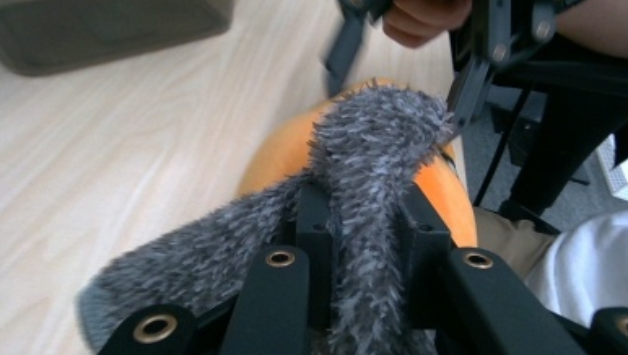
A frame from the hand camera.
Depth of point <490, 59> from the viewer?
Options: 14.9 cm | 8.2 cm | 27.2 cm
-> 14.9 cm
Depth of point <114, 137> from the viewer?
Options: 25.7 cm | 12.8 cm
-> 25.7 cm
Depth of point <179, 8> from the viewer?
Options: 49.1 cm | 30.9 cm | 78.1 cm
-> 30.9 cm
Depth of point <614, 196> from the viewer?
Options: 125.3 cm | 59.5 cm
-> 125.3 cm
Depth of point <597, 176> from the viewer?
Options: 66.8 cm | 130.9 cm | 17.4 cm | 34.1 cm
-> 130.9 cm
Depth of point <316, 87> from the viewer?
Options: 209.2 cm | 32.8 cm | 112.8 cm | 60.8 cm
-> 32.8 cm
